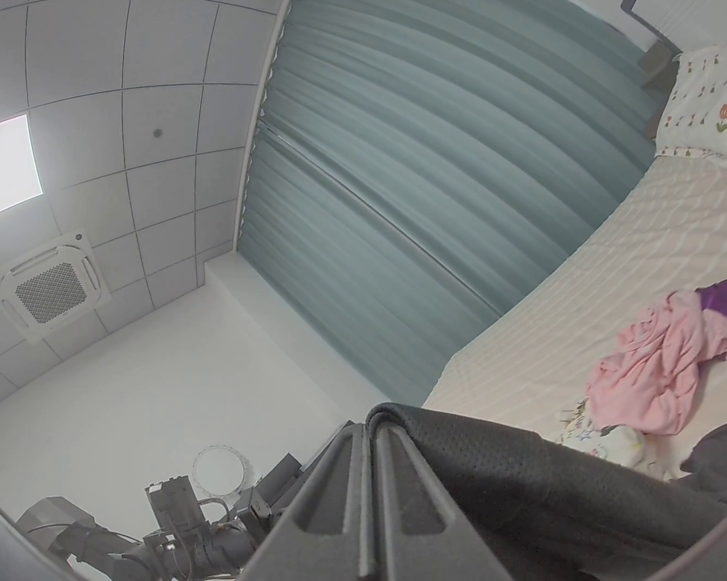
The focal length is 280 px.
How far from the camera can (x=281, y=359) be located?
9.332 feet

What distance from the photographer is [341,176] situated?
198.7cm

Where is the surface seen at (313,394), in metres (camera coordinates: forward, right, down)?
(2.782, -0.521, 1.082)

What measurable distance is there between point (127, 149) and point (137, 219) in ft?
2.128

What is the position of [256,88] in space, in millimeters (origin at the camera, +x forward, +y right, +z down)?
(1953, -908, -1708)

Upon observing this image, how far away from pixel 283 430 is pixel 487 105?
3.110m

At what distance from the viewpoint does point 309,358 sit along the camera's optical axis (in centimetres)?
283.6

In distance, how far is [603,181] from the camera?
1092 mm

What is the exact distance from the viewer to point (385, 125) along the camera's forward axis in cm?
162.2

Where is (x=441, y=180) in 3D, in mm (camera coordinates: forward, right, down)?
(1597, 476, -665)

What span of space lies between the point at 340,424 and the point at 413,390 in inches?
31.94

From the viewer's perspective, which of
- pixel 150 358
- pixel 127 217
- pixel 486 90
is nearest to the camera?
pixel 486 90

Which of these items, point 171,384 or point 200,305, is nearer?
point 171,384

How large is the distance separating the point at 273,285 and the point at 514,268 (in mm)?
2507

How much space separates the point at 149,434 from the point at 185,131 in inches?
106.18

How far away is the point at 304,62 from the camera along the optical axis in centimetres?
169.2

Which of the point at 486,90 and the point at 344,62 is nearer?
the point at 486,90

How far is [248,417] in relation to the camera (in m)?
2.538

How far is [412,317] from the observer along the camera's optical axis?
2201mm

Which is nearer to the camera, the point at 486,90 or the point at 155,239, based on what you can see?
the point at 486,90

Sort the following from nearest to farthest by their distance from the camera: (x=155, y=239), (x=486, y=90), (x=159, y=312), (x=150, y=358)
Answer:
(x=486, y=90) < (x=155, y=239) < (x=150, y=358) < (x=159, y=312)

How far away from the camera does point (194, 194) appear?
2.254 metres

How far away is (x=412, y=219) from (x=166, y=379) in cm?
279.5
